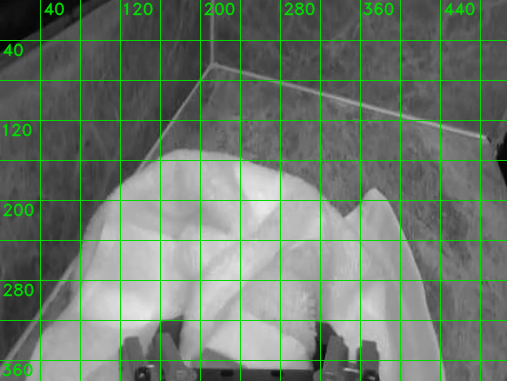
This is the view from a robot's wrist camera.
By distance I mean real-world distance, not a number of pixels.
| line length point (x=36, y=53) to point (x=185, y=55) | 8.4 inches |
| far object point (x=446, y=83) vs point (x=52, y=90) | Point (x=446, y=83) |
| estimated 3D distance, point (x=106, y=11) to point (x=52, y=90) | 2.6 inches |
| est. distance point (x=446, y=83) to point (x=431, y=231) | 6.5 inches |
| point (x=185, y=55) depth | 15.4 inches |
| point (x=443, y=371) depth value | 8.9 inches |
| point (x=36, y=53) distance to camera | 7.5 inches |
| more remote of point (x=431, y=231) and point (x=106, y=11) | Point (x=431, y=231) |
